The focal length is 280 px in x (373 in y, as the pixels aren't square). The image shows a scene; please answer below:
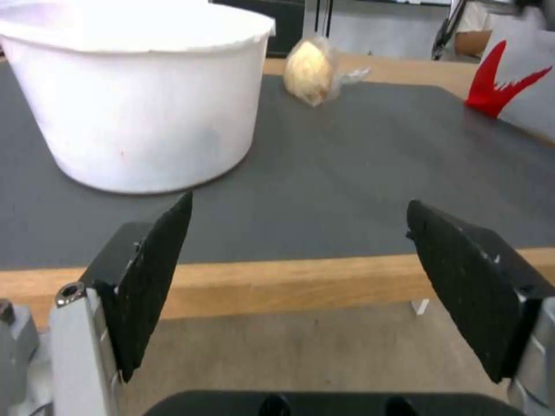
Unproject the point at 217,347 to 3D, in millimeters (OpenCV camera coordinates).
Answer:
(-209, 371, 1022)

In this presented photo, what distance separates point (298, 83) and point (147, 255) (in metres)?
0.36

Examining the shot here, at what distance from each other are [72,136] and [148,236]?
0.16m

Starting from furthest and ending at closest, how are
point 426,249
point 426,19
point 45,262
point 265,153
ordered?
1. point 426,19
2. point 265,153
3. point 45,262
4. point 426,249

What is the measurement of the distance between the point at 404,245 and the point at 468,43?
6.628 ft

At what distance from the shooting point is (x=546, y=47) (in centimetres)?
36.3

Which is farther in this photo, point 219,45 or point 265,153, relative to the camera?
point 265,153

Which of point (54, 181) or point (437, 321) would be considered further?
point (437, 321)

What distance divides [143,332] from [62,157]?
191 mm

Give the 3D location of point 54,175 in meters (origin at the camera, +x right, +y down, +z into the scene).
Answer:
(-0.187, -0.023, 0.237)

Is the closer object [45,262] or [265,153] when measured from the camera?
[45,262]

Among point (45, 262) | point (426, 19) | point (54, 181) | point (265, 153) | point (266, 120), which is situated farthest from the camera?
point (426, 19)

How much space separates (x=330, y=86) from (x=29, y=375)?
0.43 m

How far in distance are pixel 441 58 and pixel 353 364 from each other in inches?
72.69

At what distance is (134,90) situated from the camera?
0.18 metres

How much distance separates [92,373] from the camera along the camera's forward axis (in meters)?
0.06

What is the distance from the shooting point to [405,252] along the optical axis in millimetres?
214

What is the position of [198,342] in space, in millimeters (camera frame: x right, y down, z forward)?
(-280, 360, 1030)

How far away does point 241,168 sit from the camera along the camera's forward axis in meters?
0.27

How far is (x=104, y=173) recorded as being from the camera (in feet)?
0.70

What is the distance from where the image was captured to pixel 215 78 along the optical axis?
0.664 feet

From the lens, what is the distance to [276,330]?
42.39 inches

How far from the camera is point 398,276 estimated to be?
204 mm
